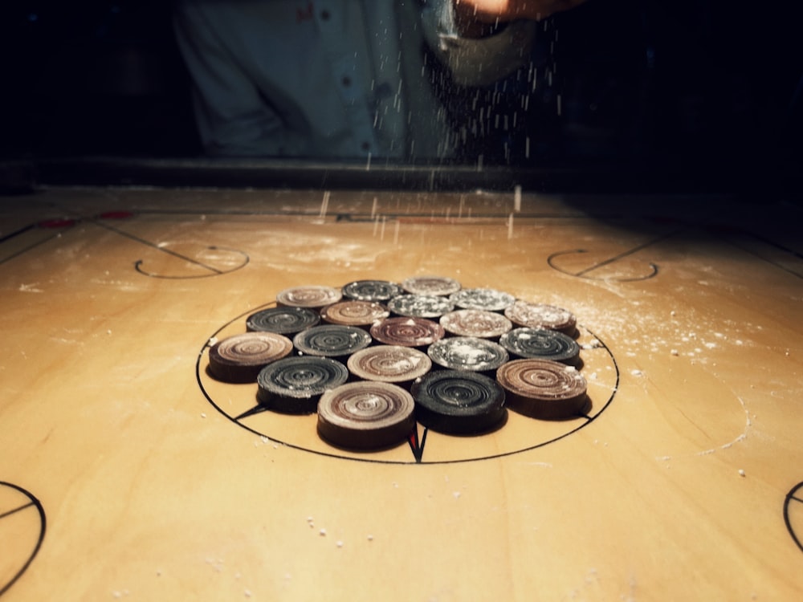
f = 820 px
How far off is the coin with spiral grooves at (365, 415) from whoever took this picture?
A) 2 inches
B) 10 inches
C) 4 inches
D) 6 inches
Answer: B
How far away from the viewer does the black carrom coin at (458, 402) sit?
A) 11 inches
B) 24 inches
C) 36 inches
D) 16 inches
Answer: A
